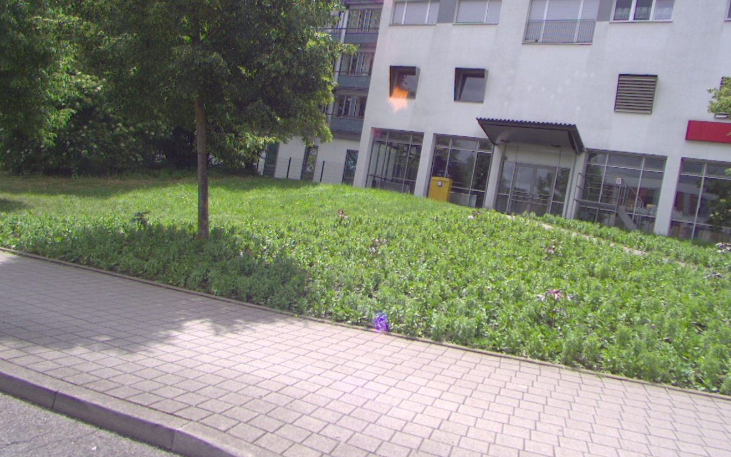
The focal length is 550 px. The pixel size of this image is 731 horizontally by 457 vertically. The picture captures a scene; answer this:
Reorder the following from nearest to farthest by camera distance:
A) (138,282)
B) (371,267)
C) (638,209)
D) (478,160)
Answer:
(138,282) → (371,267) → (638,209) → (478,160)

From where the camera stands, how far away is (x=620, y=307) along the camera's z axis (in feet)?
25.7

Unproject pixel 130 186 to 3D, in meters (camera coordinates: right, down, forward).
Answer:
(-8.26, -1.43, 19.28)

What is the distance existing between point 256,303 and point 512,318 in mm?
3373

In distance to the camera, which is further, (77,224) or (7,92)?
(7,92)

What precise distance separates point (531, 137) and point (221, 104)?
54.0ft

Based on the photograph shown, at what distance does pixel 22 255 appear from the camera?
8.87 m

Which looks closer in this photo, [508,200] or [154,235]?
[154,235]

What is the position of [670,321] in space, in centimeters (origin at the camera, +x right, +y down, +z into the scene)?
(401, 117, 718)

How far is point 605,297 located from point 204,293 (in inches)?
230

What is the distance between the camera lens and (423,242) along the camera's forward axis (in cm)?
1185

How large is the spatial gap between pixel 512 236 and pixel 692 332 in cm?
631

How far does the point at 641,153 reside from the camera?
75.8 feet

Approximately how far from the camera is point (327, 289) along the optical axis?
786 cm

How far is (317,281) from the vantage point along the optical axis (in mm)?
8076

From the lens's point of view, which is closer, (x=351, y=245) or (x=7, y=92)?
(x=351, y=245)

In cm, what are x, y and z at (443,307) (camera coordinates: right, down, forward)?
(110, 107, 766)

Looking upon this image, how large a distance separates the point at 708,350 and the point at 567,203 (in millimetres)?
18907

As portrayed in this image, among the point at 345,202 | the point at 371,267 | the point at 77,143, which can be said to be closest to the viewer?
the point at 371,267

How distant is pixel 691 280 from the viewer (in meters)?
9.98

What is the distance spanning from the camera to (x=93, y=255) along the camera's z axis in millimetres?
8750

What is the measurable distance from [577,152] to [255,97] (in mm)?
18763

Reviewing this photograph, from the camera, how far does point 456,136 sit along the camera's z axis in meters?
27.5
